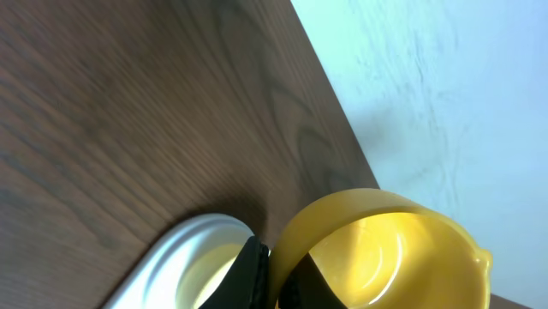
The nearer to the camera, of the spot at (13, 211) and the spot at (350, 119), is the spot at (13, 211).
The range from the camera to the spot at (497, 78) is 30 centimetres.
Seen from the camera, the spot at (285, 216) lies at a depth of 41 centimetres.
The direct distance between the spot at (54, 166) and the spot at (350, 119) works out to 42 centimetres.
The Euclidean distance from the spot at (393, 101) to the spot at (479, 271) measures 35 centimetres.
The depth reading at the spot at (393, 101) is 41 centimetres.
